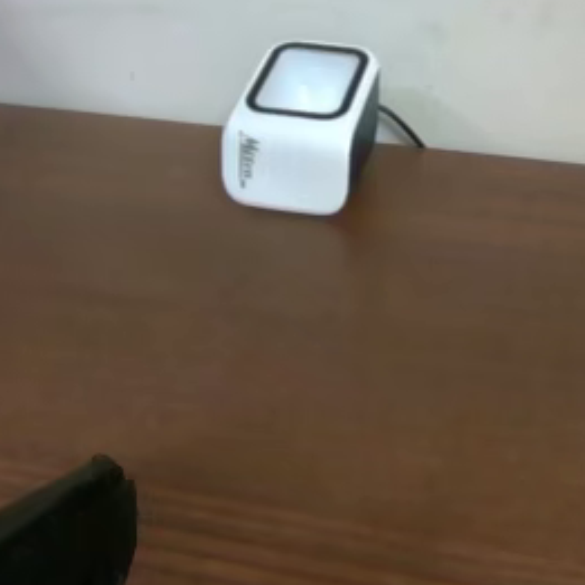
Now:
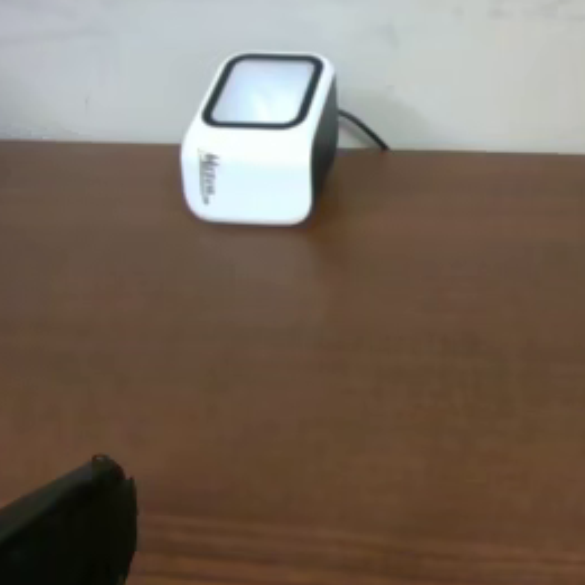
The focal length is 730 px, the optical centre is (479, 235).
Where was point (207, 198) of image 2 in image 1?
[244, 182]
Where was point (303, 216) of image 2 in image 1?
[337, 207]
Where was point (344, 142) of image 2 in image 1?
[381, 137]
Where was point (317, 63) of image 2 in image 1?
[362, 57]
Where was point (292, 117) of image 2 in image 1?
[334, 108]
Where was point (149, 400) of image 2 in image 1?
[176, 377]
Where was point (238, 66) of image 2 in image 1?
[284, 53]
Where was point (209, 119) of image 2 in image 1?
[252, 104]
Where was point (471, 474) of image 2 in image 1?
[492, 479]
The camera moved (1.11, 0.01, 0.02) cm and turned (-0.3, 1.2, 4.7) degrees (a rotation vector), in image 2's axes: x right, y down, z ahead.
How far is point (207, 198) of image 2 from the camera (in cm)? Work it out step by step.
In image 1: (244, 182)
Lens distortion: small
Corrected for the turn = (244, 182) rotated by (0.3, -1.2, -4.7) degrees = (223, 198)
Shift in x = 223 - 207 = 16 px
Pixels from centre = 223 - 479 = -256 px
Depth = (focal length × move right - pixels from centre × move ahead) / shift = (730 × 1.11 - (-256) × 0.02) / 16 = (810.3 - (-5.12)) / 16 = 815.42 / 16 = 51.0 cm
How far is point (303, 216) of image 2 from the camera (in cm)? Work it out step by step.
In image 1: (337, 207)
Lens distortion: small
Corrected for the turn = (337, 207) rotated by (0.3, -1.2, -4.7) degrees = (319, 215)
Shift in x = 319 - 303 = 16 px
Pixels from centre = 319 - 479 = -160 px
Depth = (focal length × move right - pixels from centre × move ahead) / shift = (730 × 1.11 - (-160) × 0.02) / 16 = (810.3 - (-3.2)) / 16 = 813.5 / 16 = 50.8 cm
